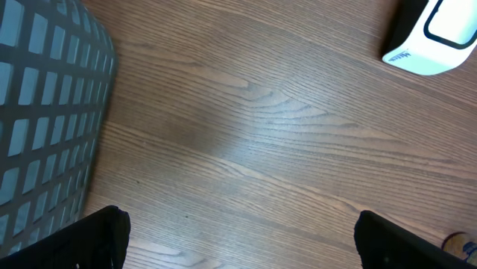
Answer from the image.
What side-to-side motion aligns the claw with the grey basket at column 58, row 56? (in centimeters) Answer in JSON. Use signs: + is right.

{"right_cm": -14.1}

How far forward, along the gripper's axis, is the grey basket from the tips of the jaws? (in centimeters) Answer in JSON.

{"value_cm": 12.4}

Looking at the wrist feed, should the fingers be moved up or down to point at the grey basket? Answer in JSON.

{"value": "up"}

